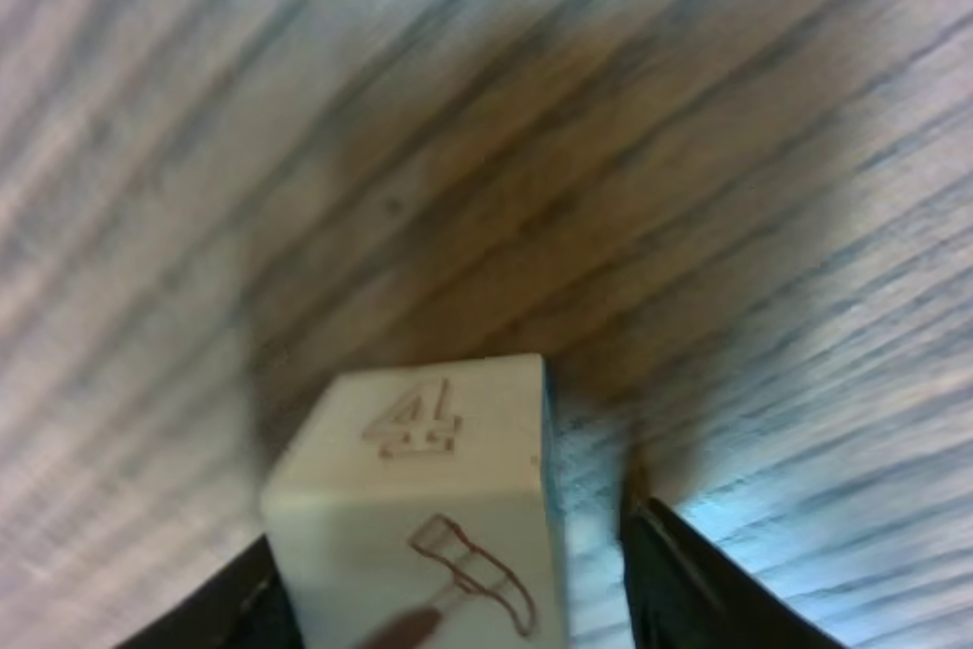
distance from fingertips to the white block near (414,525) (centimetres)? The gap is 3.0 centimetres.
